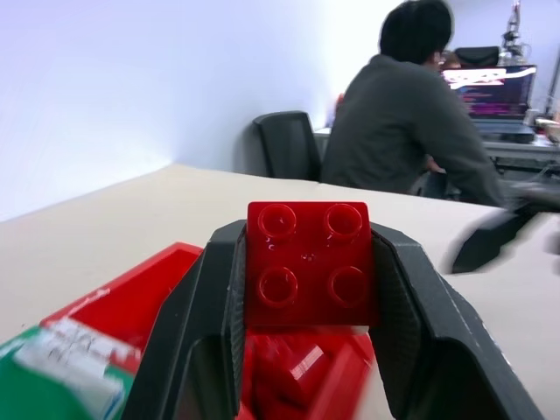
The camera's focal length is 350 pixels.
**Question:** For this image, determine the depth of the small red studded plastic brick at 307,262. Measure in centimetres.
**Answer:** About 8.6 centimeters.

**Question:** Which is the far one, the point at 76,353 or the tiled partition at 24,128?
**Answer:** I'd need a view that shows the tiled partition, and this one doesn't.

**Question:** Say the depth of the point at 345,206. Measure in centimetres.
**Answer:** Looks like 9.0 centimeters.

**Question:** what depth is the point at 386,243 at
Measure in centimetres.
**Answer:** Approximately 8.1 centimeters.

